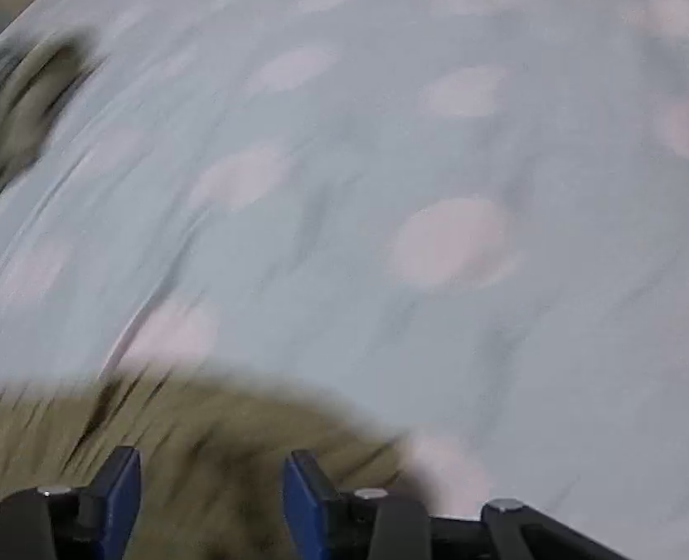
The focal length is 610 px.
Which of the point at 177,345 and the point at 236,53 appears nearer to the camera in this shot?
the point at 177,345

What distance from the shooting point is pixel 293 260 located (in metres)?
0.369

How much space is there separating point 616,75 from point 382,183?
0.599 feet

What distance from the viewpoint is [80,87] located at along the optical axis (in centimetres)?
72.2

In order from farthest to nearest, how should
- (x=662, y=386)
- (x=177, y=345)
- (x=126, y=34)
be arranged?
(x=126, y=34) > (x=177, y=345) > (x=662, y=386)

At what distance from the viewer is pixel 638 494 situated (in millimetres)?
217

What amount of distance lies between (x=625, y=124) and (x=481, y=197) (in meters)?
0.109

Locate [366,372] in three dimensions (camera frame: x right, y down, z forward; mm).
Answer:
(11, 45, 300)

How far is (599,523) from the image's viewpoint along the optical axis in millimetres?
215

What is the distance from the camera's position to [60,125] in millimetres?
649

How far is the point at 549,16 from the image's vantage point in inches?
17.77

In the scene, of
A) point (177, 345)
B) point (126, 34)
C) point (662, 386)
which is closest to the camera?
point (662, 386)

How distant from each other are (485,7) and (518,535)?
50.1cm

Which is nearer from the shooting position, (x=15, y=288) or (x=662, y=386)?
(x=662, y=386)

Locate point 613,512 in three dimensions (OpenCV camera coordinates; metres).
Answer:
(0.110, 0.087, 0.216)

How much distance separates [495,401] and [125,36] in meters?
0.761

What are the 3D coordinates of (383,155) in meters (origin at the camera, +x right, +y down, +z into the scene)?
(0.027, -0.081, 0.404)

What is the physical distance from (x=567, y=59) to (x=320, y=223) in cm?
21.9

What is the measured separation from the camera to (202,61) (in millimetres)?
618

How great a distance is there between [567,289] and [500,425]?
78mm

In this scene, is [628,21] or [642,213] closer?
[642,213]

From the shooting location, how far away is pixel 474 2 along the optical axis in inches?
19.77

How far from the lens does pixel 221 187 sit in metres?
0.444
